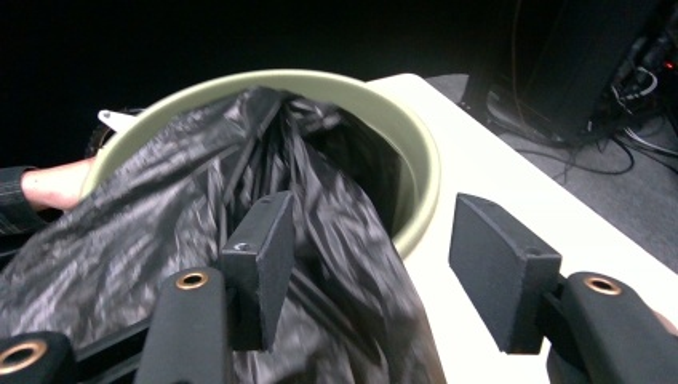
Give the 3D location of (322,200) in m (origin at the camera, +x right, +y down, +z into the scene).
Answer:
(-0.008, 0.004, 0.162)

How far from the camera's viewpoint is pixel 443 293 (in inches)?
14.39

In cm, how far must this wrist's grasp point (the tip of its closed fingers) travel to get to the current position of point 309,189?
5.9

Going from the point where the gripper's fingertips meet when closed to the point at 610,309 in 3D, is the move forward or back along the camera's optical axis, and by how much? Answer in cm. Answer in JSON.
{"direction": "back", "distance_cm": 5.6}

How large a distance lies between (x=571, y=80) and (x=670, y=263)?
0.755 m

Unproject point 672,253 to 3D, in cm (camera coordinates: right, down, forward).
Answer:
(117.2, 21.7, 121.4)

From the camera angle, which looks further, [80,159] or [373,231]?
[80,159]

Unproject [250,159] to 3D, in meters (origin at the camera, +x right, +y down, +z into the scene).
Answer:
(-0.045, -0.017, 0.178)

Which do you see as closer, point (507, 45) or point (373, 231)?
point (373, 231)

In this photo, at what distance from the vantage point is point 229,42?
1.154 metres

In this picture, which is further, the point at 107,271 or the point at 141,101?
the point at 141,101

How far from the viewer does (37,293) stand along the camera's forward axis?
0.150 m

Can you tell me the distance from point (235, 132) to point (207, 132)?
18 millimetres

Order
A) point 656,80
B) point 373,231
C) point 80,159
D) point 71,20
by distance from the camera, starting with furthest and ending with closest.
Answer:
point 656,80, point 80,159, point 71,20, point 373,231

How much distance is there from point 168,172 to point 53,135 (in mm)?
1279

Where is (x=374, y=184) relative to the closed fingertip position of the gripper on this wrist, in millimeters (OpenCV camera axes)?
(16, -11, 122)

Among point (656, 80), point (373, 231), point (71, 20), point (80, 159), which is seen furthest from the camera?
point (656, 80)

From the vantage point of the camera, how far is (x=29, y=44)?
948 millimetres

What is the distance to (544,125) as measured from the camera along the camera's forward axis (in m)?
1.583

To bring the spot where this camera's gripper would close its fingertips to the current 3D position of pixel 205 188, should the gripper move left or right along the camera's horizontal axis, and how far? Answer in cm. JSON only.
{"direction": "left", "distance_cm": 7.5}

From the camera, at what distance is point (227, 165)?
0.178m

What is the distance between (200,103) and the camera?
0.915 ft

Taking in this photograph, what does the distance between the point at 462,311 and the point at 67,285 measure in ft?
1.071

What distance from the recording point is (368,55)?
1.402m

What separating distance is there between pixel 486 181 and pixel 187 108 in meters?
0.390

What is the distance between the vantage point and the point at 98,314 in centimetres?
14.1

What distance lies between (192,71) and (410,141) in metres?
1.127
